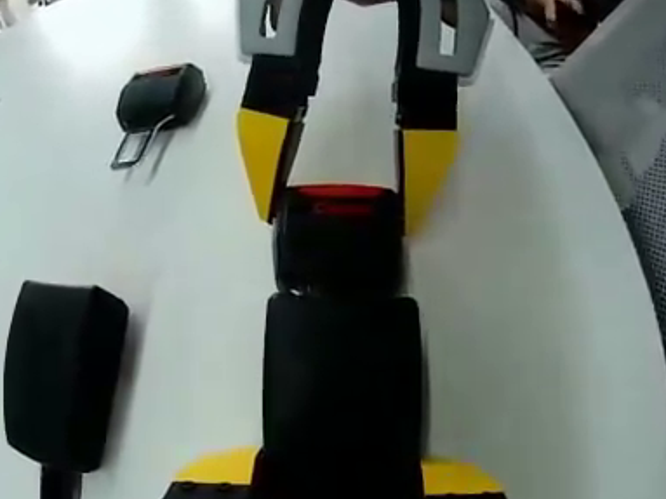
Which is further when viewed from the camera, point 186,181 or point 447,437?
point 186,181

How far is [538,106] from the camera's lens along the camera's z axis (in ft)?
0.734

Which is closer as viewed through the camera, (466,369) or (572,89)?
(466,369)

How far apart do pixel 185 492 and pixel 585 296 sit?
185mm

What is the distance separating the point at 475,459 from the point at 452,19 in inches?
6.62

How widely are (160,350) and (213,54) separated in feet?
0.739

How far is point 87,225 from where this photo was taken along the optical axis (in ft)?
0.545

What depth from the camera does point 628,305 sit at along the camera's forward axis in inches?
5.84

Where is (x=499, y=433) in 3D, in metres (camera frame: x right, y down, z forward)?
(0.066, 0.071, 0.120)

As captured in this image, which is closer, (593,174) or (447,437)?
(447,437)

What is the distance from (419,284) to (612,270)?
116 mm

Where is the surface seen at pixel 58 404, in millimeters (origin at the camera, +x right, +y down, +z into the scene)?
(-101, 54, 98)

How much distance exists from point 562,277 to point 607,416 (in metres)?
0.072

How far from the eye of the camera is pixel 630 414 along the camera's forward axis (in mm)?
120

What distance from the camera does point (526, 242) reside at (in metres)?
0.164

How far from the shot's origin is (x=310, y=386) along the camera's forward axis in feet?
0.337

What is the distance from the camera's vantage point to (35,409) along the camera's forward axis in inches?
3.75

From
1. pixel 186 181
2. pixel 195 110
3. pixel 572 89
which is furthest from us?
pixel 572 89

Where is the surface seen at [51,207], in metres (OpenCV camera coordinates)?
(-0.168, -0.029, 0.173)

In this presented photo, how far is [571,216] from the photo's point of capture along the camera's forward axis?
0.174 m

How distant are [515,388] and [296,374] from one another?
9.1 cm

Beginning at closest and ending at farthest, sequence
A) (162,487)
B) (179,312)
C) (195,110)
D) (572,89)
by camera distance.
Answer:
(162,487) < (179,312) < (195,110) < (572,89)

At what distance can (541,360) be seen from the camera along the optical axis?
0.442ft
